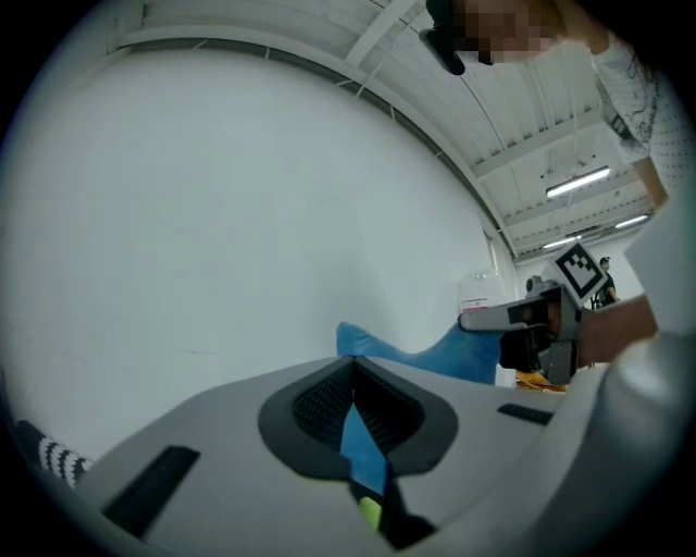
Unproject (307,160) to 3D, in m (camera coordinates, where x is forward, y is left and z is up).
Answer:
(0.496, 0.157, 0.415)

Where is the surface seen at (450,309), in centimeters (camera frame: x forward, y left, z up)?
(81.3, -54.3, -17.3)

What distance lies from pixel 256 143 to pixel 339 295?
1.866ft

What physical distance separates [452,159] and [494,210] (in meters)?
1.544

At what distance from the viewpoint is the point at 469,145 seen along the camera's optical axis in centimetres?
132.7

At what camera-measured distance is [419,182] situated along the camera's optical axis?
37.30 inches

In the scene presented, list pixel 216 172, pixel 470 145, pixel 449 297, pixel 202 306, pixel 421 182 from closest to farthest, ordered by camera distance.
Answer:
1. pixel 202 306
2. pixel 216 172
3. pixel 449 297
4. pixel 421 182
5. pixel 470 145

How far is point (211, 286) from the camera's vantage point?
0.291m

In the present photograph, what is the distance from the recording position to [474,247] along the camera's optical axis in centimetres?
134.1

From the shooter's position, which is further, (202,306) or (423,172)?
(423,172)

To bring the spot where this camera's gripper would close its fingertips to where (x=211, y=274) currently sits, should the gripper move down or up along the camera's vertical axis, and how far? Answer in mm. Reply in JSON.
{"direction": "up", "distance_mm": 60}

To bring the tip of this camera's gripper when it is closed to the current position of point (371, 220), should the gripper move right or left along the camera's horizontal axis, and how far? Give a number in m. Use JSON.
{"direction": "right", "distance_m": 0.067}

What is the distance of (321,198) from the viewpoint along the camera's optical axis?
496 millimetres

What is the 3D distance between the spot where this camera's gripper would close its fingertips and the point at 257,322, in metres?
0.316

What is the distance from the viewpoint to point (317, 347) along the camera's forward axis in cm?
39.5

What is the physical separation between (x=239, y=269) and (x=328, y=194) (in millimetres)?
369

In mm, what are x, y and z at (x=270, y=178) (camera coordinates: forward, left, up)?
(412, 240, 292)

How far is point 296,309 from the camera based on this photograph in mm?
388

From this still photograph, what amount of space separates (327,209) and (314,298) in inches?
11.32

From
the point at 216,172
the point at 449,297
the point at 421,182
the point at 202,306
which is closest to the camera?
the point at 202,306

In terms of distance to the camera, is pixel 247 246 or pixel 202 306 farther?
pixel 247 246

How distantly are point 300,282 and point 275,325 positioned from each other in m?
0.124

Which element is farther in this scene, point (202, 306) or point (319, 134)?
point (319, 134)

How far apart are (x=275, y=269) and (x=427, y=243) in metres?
0.742

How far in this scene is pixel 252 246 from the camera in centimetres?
35.9

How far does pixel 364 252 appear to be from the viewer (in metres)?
0.548

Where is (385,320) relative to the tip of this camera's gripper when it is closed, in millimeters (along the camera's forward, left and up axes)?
(427, -106, -90)
